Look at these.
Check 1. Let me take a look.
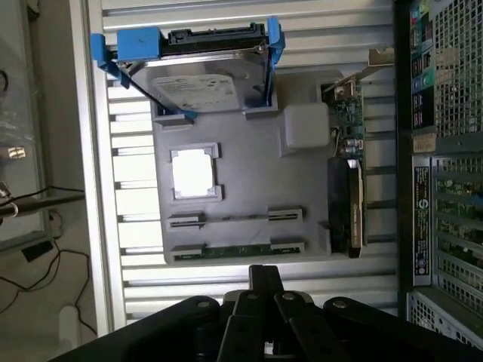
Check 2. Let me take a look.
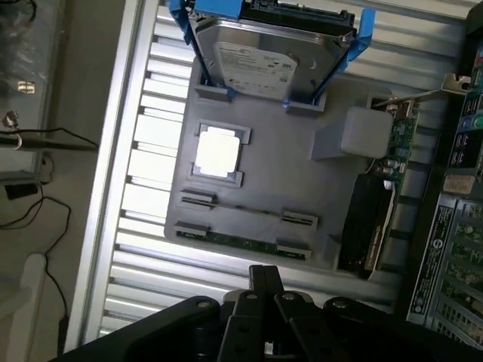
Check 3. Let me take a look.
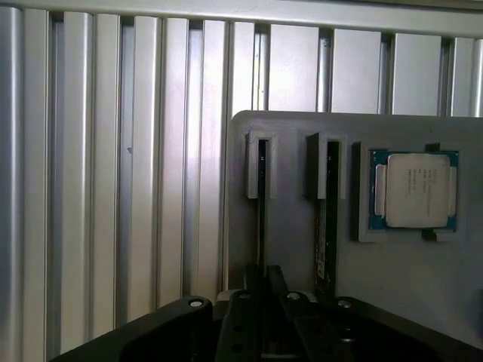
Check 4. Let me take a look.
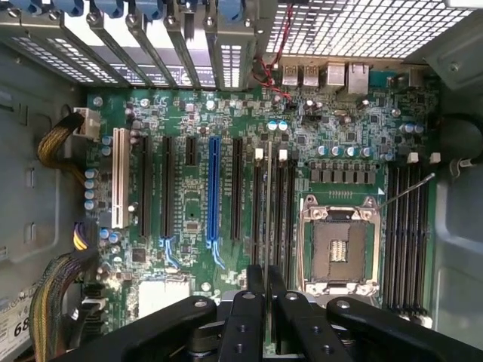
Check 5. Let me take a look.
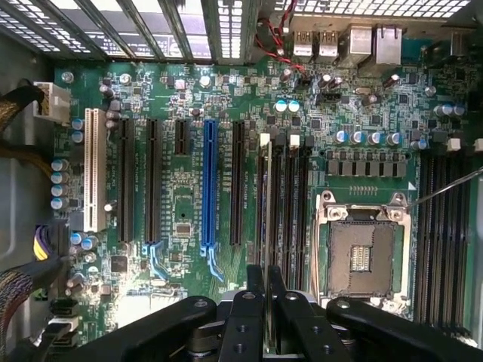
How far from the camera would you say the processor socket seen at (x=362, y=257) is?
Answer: Somewhere near 22.6 cm.
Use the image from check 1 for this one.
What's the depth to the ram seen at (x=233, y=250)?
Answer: Looks like 33.0 cm.
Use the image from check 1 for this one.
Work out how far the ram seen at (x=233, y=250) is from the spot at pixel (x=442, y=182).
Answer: About 22.7 cm apart.
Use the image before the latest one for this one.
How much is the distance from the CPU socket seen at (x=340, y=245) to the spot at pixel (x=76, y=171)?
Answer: About 24.4 cm.
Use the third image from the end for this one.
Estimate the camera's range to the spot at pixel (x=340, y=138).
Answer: Close to 15.3 cm.
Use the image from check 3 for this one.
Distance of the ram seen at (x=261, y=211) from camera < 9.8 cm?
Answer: Nope
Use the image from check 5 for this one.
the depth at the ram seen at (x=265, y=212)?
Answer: Depth: 21.9 cm.
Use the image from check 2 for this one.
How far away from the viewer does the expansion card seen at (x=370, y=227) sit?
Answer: The camera is 25.5 cm from the expansion card seen at (x=370, y=227).
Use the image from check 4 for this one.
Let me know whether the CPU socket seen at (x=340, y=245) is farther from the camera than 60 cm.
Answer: Nope
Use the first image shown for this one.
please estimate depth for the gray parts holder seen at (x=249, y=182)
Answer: The gray parts holder seen at (x=249, y=182) sits about 33.5 cm away.
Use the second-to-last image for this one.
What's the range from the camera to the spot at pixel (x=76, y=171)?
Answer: About 25.6 cm.
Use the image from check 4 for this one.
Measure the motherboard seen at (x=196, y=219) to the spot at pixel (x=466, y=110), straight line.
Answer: Roughly 24.6 cm.
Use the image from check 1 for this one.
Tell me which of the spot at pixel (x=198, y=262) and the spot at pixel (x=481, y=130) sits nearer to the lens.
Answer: Should be the spot at pixel (x=481, y=130).
